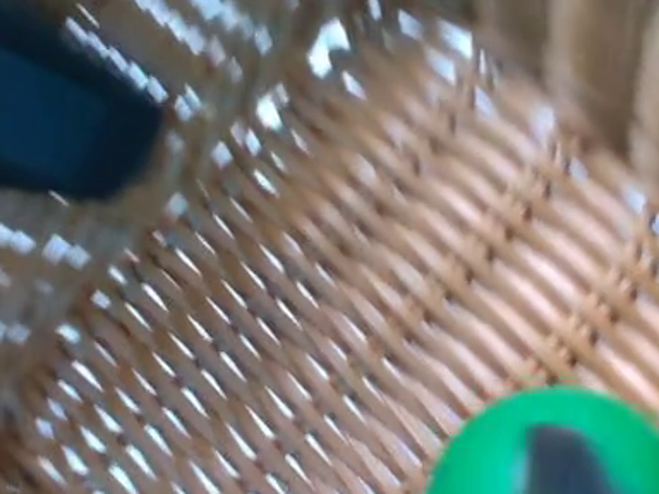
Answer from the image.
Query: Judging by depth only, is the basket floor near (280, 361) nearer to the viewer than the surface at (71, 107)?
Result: Nope.
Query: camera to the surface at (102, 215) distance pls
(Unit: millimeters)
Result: ~266 millimeters.
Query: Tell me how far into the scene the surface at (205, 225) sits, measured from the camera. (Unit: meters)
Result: ~0.278 meters.
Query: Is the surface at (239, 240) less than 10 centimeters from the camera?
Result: Nope.
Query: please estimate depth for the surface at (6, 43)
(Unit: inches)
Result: ~7.0 inches.
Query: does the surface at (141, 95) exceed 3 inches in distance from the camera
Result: Yep.
